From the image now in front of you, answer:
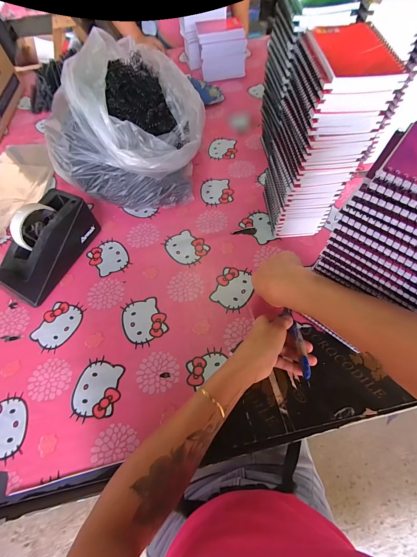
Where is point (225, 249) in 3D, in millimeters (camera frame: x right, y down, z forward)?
(34, -59, 513)

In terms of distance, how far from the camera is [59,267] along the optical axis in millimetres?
481

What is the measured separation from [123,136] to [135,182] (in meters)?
0.09

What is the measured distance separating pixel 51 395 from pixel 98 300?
16.6 cm

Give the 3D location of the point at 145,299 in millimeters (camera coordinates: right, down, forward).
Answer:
(-116, 39, 469)

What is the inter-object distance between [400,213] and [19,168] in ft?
3.15

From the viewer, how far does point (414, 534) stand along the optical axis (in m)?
0.98

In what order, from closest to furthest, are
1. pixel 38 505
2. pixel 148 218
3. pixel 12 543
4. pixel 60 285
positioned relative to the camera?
pixel 38 505 < pixel 60 285 < pixel 148 218 < pixel 12 543

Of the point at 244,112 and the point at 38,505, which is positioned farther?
the point at 244,112

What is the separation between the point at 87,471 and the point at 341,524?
1178 millimetres

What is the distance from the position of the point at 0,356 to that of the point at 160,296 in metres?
0.28

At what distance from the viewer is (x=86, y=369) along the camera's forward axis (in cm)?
41.5

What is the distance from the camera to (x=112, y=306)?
46.6cm

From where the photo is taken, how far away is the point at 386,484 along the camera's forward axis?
1051 millimetres

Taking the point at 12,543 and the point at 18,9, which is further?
the point at 18,9

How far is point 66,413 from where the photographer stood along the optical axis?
1.266ft

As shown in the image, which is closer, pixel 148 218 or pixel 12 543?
pixel 148 218

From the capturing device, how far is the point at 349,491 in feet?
3.43

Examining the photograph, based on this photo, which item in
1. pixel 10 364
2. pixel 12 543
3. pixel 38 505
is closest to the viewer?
pixel 38 505

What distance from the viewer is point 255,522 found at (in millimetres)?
273

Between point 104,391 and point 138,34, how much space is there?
45.97 inches

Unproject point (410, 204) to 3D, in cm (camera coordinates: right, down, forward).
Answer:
(16.1, -5.9, 20.4)

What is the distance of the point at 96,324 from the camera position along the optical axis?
45.2cm
